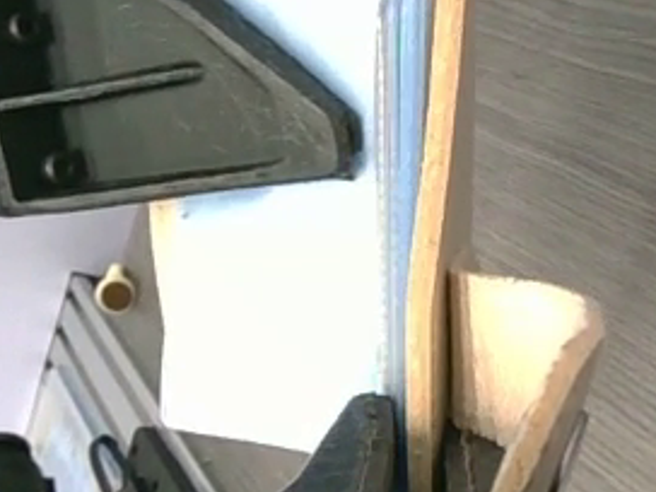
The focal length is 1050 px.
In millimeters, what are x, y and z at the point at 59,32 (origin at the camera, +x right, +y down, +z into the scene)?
(-55, -44, 228)

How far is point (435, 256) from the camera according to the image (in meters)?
0.122

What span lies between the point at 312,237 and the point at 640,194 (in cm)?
15.7

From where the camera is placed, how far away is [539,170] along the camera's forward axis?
1.224 feet

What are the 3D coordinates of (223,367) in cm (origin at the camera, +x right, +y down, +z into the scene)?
(-2.2, 2.7, 22.9)

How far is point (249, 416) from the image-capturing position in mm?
226

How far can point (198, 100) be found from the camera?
211 mm

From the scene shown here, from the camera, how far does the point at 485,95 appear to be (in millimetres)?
408

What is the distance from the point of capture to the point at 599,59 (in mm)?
355

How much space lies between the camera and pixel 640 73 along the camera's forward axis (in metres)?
0.337

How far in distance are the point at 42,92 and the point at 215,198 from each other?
4.1cm

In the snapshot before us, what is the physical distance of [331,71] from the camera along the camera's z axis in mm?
200

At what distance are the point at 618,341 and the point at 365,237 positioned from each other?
153mm

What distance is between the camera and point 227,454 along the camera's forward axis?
1.794 ft

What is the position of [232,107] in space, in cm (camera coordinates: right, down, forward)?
(-1.8, -2.6, 20.7)
